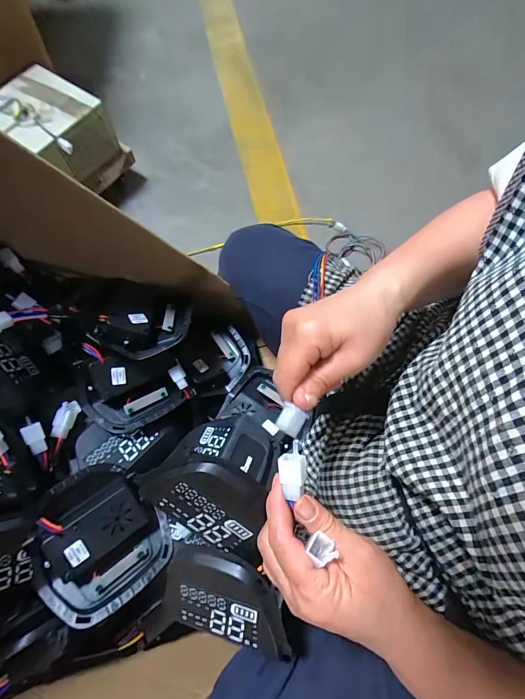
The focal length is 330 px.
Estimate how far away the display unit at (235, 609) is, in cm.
30.7
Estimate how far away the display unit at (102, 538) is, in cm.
34.3
